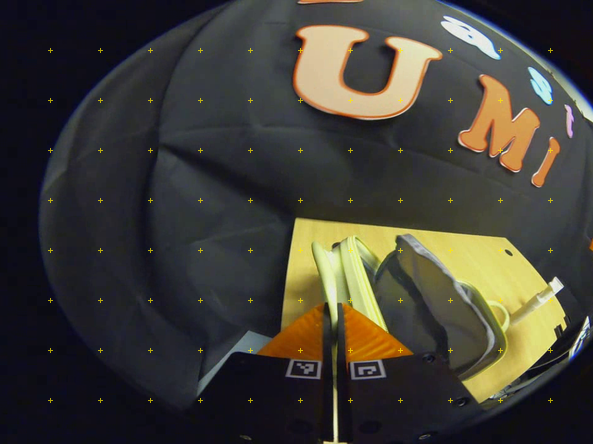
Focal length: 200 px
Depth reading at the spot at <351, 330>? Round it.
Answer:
about 10 cm
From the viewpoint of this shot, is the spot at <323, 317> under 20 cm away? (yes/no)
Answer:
yes
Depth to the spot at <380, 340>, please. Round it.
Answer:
about 8 cm
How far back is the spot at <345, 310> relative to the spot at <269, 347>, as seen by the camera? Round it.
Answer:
about 4 cm
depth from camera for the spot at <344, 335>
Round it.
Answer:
about 9 cm
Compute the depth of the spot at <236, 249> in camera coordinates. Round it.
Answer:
about 50 cm
